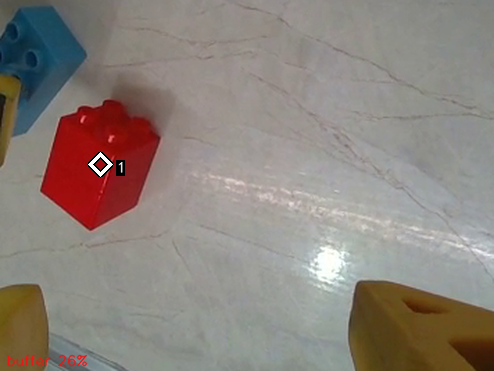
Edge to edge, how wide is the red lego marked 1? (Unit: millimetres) 43
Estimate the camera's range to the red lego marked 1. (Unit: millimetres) 216
